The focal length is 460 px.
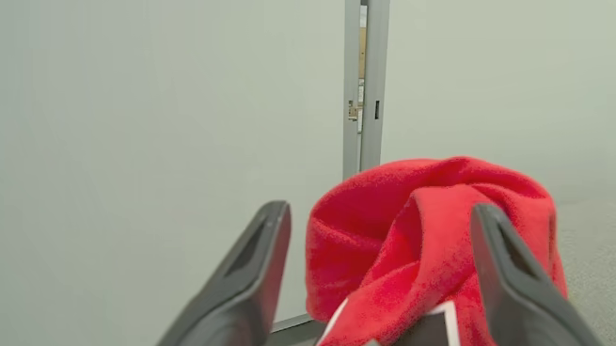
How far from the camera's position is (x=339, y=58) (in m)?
0.792

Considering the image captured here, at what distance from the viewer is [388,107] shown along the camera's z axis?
85.4 cm

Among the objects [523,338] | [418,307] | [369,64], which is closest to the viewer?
[523,338]

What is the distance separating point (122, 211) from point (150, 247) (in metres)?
0.075

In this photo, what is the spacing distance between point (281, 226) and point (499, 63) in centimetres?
96.7

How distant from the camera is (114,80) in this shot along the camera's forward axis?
2.186ft

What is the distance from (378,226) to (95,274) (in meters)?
0.681

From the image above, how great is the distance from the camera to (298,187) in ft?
2.717

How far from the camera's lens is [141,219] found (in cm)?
73.4

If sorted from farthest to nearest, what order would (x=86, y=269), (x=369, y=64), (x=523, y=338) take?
1. (x=369, y=64)
2. (x=86, y=269)
3. (x=523, y=338)

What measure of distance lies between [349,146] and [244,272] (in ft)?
2.550

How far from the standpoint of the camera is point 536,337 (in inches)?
2.64

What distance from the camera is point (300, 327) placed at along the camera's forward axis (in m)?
0.941

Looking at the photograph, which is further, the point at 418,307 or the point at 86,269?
the point at 86,269

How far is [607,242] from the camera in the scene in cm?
57.3

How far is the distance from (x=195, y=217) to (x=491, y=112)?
2.111ft

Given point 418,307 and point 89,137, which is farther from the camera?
point 89,137

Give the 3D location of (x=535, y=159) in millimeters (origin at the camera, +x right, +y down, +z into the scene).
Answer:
(559, -36, 1061)

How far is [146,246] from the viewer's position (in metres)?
0.749

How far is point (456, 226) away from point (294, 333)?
2.885 feet

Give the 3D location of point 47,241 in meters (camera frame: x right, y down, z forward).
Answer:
(-0.364, 0.097, 0.689)

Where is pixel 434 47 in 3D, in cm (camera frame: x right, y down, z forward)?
(24.3, -24.0, 85.7)
